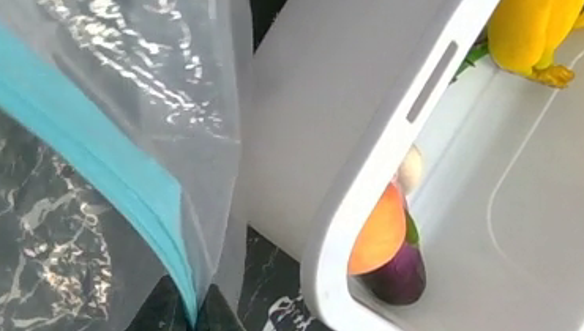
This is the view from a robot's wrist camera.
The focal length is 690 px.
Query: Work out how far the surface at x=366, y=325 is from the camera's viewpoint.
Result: Roughly 31.6 centimeters.
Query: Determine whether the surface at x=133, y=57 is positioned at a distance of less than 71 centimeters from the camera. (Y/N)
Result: Y
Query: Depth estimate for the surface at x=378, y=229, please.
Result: 42.2 centimeters.
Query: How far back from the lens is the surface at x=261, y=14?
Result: The depth is 40.6 centimeters.
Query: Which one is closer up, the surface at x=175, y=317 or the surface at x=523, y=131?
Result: The surface at x=175, y=317, by the look of it.
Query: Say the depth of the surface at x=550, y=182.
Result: It's about 55.9 centimeters away.
